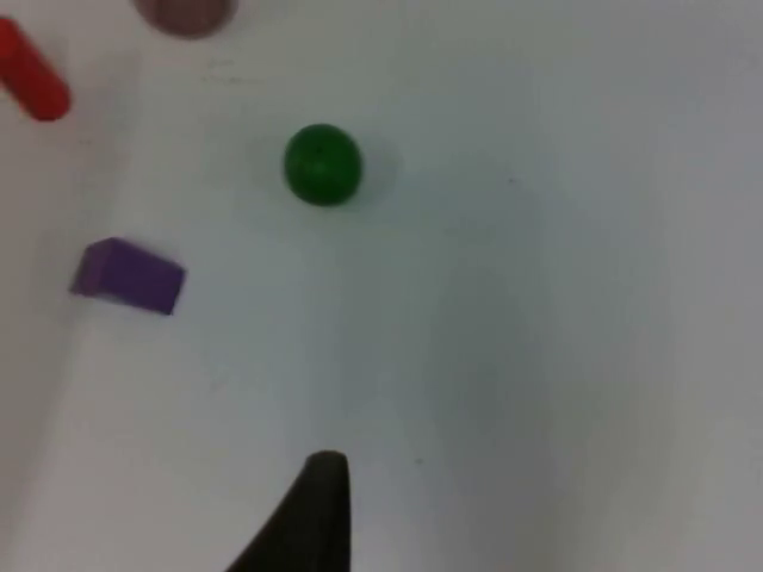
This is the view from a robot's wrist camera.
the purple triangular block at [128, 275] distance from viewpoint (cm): 38.0
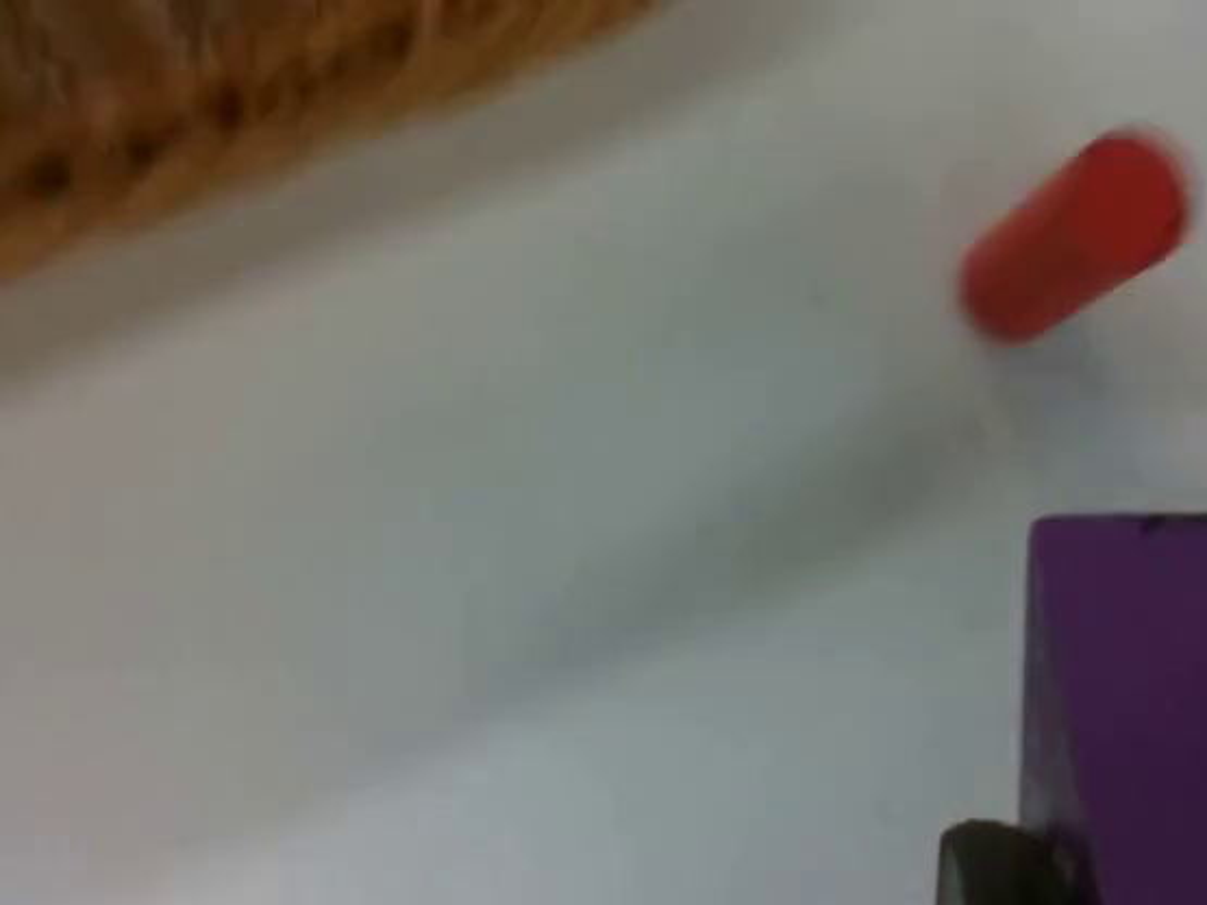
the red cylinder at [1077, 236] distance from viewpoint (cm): 28.3
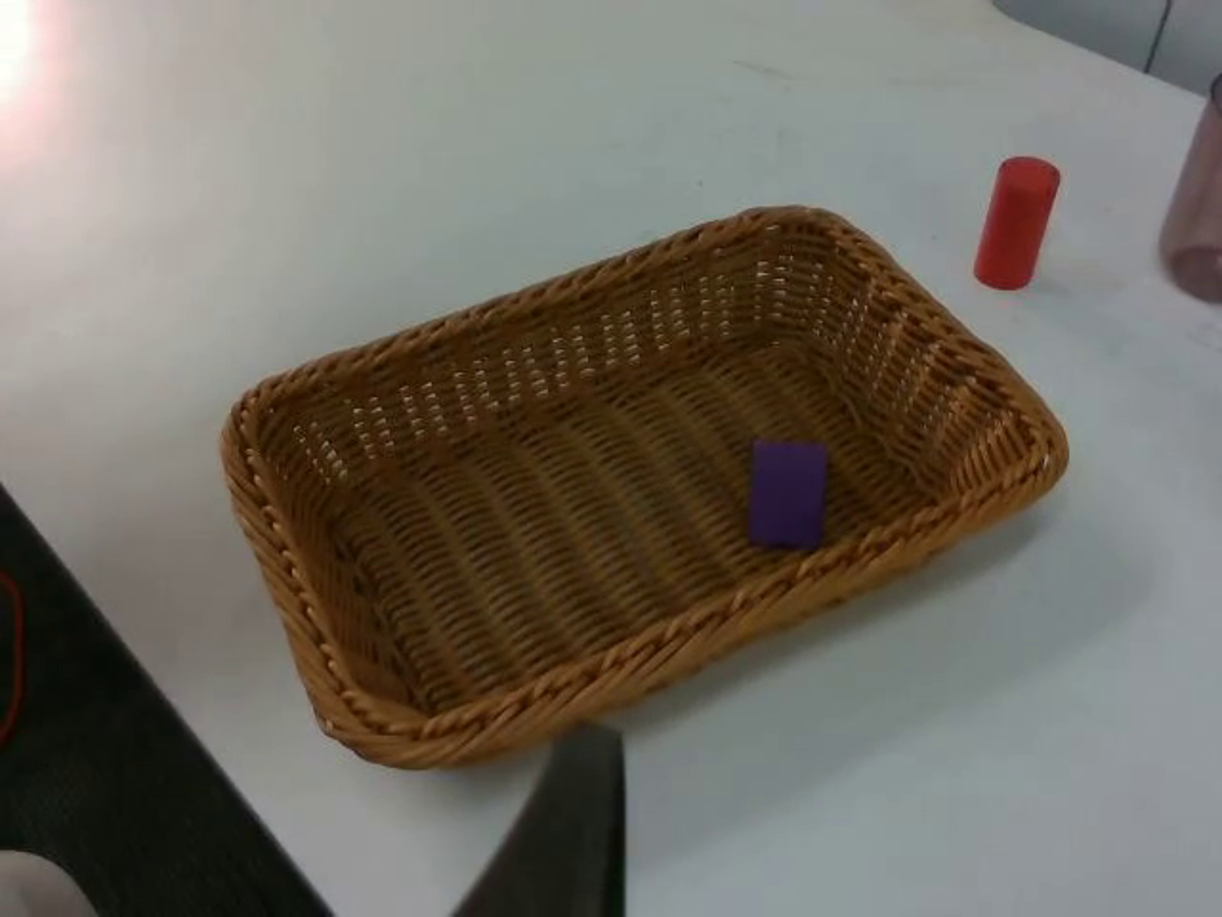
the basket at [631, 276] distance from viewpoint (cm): 52.1
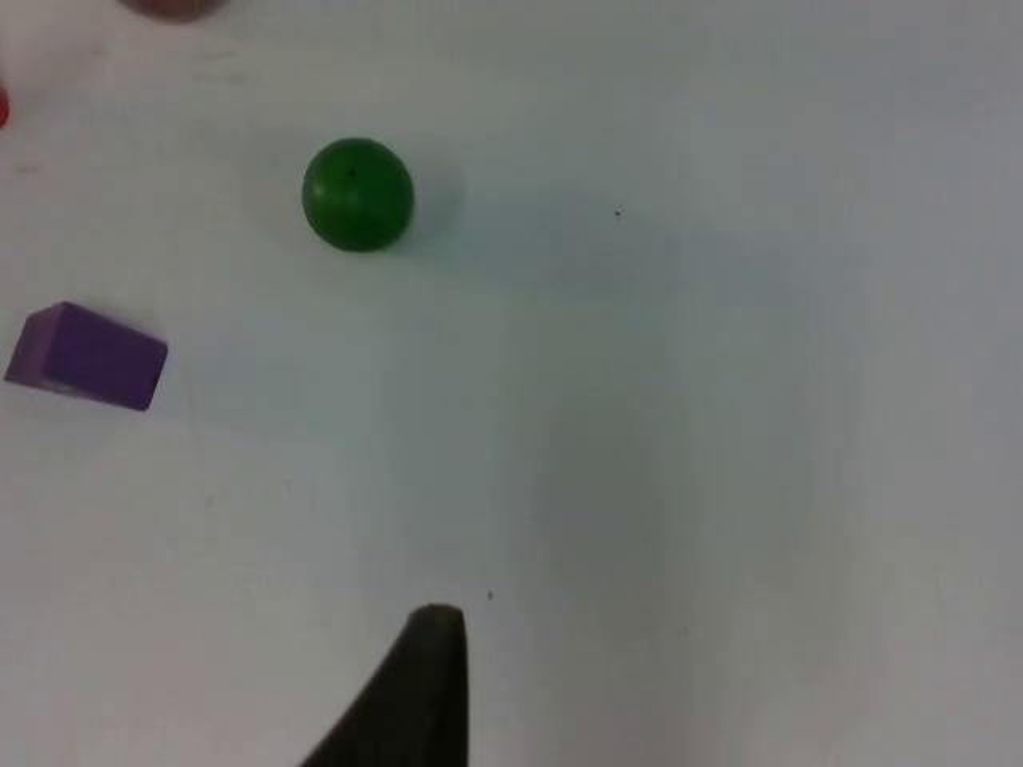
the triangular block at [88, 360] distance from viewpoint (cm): 36.9
